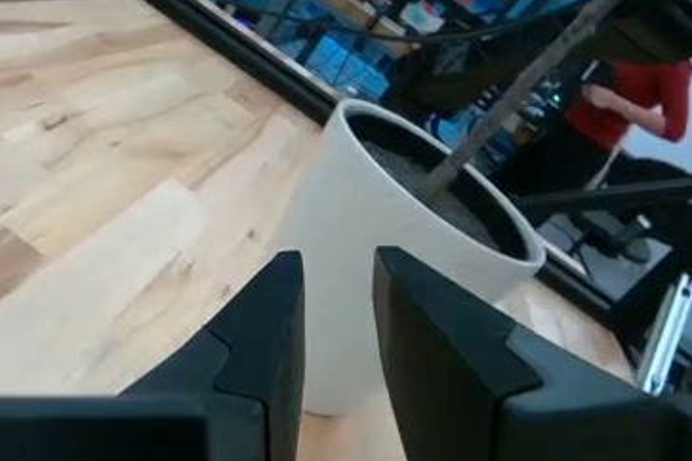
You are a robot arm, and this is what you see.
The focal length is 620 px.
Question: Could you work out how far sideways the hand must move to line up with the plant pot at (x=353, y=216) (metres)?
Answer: 0.023 m to the right.

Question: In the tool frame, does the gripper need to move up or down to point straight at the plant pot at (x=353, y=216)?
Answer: Down.

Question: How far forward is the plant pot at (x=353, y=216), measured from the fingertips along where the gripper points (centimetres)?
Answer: Approx. 16.2 cm.

